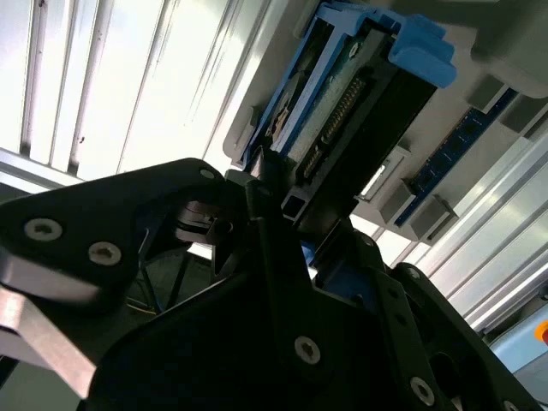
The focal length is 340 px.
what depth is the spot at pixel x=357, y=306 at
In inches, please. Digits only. 3.6
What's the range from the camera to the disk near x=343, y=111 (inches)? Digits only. 4.3
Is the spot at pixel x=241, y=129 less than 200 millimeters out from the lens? no
